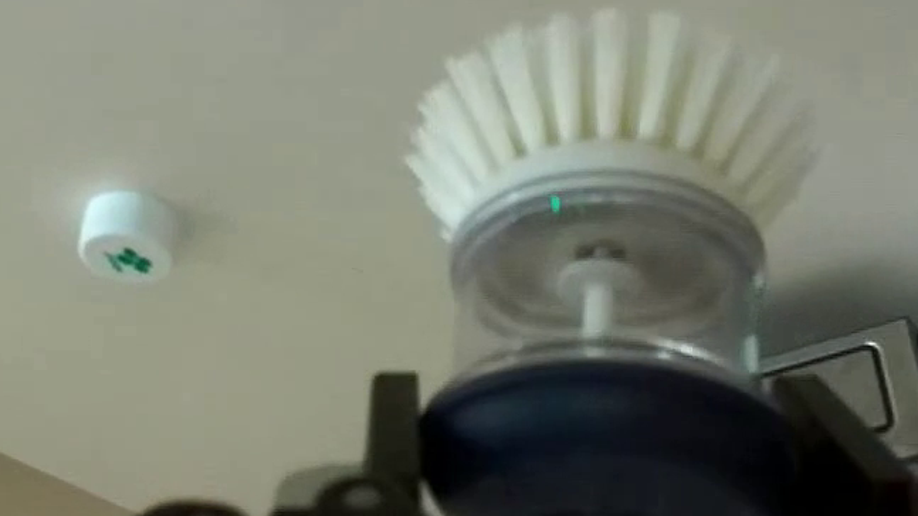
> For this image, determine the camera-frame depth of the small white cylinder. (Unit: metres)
0.318
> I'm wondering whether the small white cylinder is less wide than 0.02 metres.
no
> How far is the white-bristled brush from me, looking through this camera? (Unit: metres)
0.162
